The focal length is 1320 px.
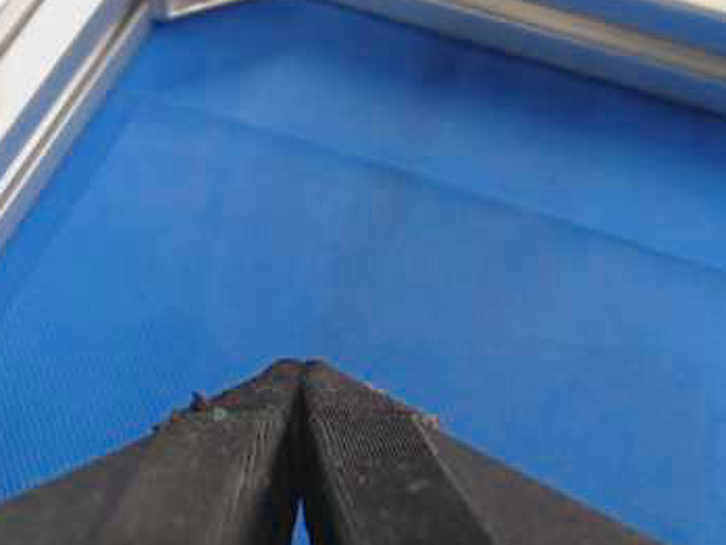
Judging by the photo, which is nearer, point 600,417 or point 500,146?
point 600,417

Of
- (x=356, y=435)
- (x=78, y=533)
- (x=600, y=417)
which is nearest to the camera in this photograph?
(x=78, y=533)

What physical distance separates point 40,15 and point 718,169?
156 mm

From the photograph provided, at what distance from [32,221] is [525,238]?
10.6cm

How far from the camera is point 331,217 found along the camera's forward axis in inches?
11.38

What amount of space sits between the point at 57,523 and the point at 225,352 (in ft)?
0.578

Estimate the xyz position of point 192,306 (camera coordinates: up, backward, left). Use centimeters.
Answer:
(-0.7, -26.9, 3.5)

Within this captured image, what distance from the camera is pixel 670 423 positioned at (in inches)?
10.35

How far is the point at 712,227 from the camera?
11.74 inches

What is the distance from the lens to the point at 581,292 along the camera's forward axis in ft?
0.927

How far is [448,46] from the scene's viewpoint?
329 millimetres

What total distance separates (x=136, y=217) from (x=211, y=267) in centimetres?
2.1

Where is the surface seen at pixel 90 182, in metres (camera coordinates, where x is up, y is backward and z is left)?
(0.020, -0.288, 0.059)

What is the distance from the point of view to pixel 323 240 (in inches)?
11.21

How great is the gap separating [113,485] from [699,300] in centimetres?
20.7

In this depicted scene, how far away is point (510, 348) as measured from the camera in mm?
271

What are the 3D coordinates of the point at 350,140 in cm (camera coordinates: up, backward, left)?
(3.0, -30.5, 0.3)

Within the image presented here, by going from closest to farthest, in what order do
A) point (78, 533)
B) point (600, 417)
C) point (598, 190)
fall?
point (78, 533)
point (600, 417)
point (598, 190)

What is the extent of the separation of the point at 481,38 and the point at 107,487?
0.244m

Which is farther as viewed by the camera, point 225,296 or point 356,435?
point 225,296

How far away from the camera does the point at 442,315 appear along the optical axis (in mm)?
274

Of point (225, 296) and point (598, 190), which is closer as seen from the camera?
point (225, 296)

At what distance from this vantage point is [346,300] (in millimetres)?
274
